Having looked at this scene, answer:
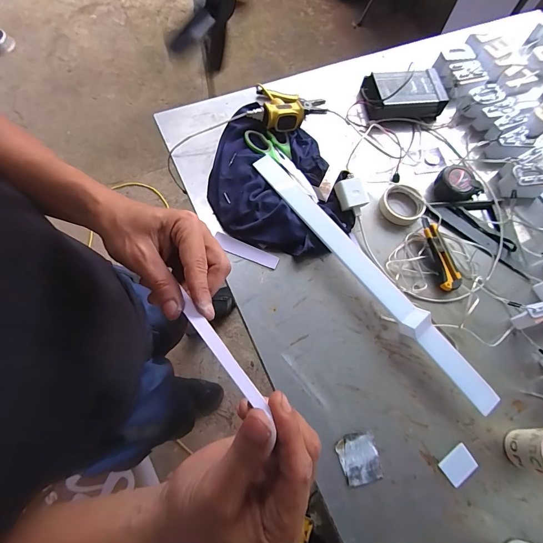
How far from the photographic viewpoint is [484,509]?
1.667 feet

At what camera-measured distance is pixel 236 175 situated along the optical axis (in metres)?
0.669

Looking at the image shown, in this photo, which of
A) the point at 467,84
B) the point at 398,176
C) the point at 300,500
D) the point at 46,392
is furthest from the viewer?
the point at 467,84

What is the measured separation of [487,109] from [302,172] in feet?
1.637

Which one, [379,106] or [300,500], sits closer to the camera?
[300,500]

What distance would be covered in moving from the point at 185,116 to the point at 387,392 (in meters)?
0.734

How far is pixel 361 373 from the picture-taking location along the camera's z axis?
0.573 metres

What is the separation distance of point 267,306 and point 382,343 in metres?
0.221

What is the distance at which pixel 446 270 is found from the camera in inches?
25.14

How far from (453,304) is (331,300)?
238 millimetres

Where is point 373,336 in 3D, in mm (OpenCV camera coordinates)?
(188, 119, 596)

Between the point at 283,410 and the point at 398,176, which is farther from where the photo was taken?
the point at 398,176

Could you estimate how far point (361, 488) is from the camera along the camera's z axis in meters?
0.503

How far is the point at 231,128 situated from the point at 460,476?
31.15 inches

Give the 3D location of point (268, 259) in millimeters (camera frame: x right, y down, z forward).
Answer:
(-6, -23, 632)

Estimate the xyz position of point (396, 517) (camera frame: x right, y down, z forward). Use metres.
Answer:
(0.194, 0.382, 0.501)

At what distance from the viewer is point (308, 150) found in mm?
727

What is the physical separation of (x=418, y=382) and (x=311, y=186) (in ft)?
1.388

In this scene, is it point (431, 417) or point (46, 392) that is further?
point (431, 417)

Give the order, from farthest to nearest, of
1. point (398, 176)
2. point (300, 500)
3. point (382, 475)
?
1. point (398, 176)
2. point (382, 475)
3. point (300, 500)

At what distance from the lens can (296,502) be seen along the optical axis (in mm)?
179

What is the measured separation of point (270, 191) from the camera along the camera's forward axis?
646mm

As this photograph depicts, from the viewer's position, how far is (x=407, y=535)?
49.6cm
